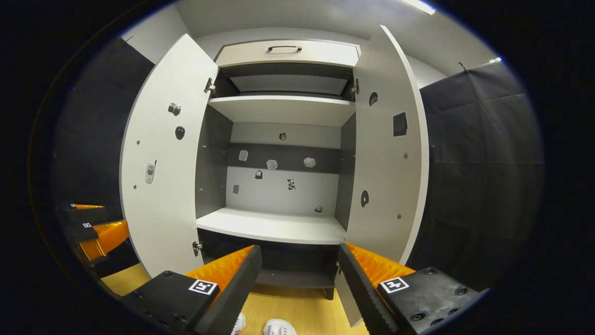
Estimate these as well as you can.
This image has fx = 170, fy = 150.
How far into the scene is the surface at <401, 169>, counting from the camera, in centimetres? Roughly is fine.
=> From the lens, the surface at <401, 169> is about 21 centimetres away.
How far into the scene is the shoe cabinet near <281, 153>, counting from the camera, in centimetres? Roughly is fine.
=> From the lens, the shoe cabinet near <281, 153> is about 72 centimetres away.
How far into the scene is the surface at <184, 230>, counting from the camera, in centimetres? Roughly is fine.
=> From the lens, the surface at <184, 230> is about 36 centimetres away.
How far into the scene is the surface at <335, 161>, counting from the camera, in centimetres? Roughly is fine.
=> From the lens, the surface at <335, 161> is about 71 centimetres away.
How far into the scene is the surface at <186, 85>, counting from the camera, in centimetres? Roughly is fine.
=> From the lens, the surface at <186, 85> is about 30 centimetres away.
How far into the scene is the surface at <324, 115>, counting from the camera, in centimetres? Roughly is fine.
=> From the lens, the surface at <324, 115> is about 57 centimetres away.
